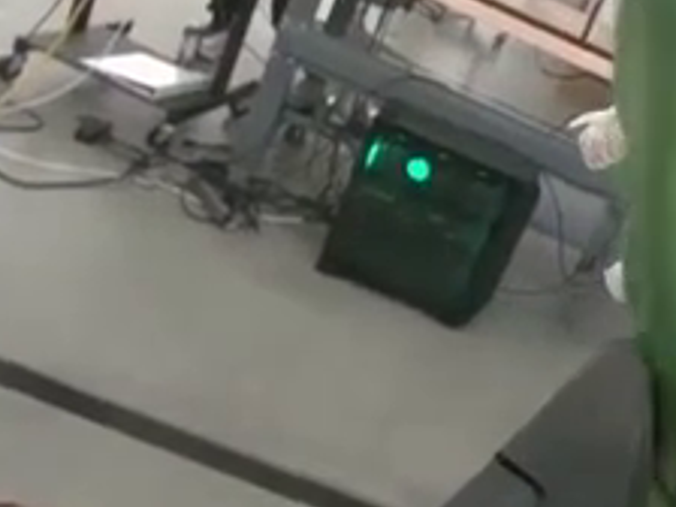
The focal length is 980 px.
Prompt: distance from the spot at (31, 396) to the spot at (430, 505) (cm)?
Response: 79.9

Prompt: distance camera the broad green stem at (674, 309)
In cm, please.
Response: 9.9

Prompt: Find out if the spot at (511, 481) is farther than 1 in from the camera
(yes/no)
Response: yes

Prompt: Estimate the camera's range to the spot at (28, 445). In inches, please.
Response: 76.6

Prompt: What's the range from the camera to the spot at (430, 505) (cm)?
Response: 211.5

